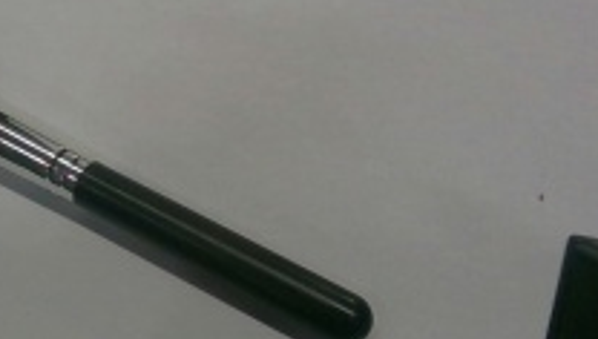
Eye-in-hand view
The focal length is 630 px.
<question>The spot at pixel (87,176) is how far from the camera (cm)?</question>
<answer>14.9 cm</answer>
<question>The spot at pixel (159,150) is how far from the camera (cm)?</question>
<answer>16.6 cm</answer>
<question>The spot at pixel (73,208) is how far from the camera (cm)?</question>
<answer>15.6 cm</answer>
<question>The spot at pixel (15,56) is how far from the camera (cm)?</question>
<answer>17.8 cm</answer>
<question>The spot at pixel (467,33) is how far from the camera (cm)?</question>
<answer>19.0 cm</answer>
